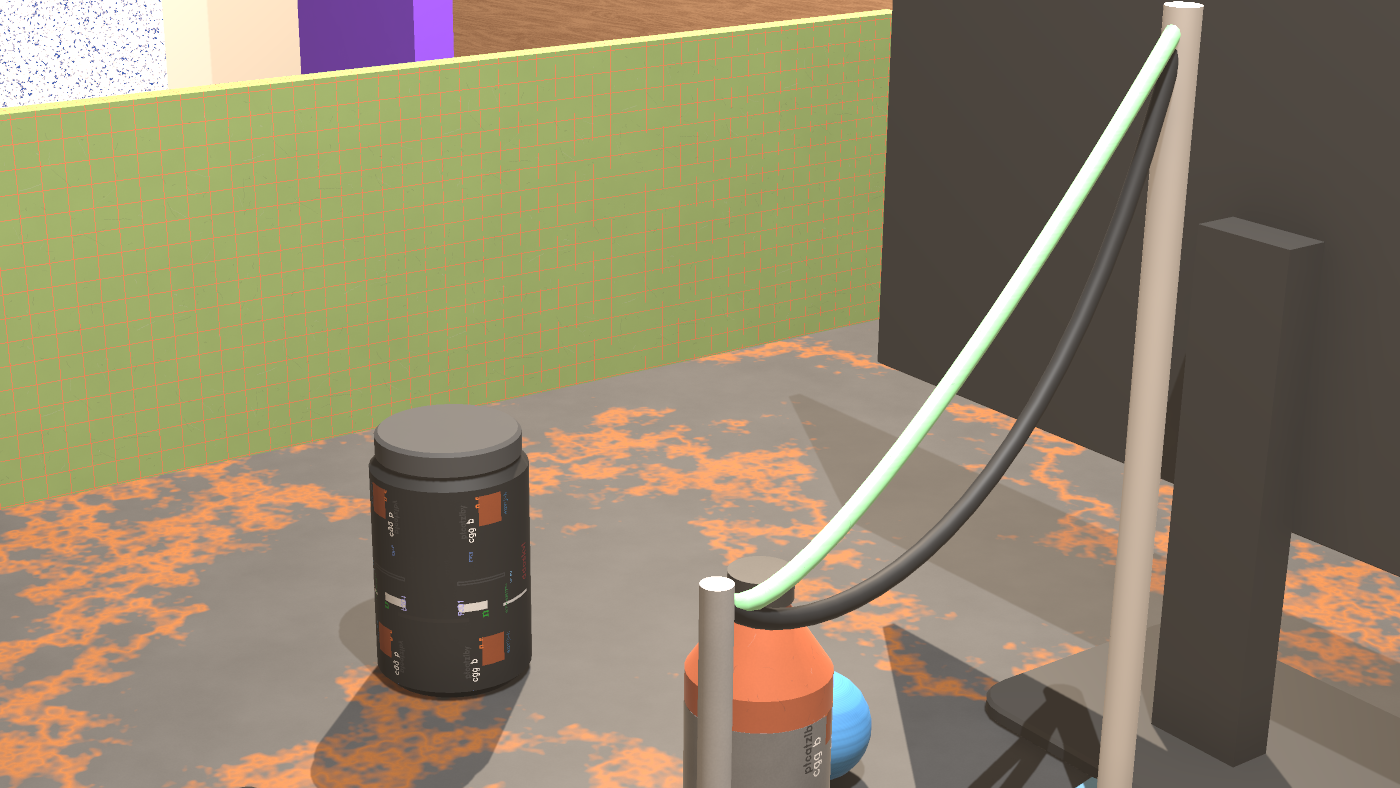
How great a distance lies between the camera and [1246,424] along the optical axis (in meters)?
1.008

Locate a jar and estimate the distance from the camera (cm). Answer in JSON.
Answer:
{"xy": [451, 549], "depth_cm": 110.4}

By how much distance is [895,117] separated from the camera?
121.4 centimetres

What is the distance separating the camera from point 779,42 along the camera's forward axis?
68.89 inches

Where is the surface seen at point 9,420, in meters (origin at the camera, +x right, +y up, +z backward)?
(-0.477, -0.018, -1.453)

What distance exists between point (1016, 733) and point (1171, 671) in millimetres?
88

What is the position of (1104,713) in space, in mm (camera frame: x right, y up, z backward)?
(190, -150, -985)

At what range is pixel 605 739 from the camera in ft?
3.603

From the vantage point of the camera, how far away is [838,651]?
3.928 feet

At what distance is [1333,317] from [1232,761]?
0.234 m

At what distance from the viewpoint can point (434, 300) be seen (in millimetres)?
1626

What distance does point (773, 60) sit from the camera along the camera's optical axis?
5.747ft

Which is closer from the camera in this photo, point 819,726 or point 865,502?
point 865,502

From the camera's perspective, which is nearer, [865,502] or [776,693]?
[865,502]

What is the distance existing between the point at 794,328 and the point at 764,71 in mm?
235

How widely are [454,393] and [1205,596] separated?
76.2 cm

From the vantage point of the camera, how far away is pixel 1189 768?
1057 millimetres

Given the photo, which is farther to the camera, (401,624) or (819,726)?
(401,624)
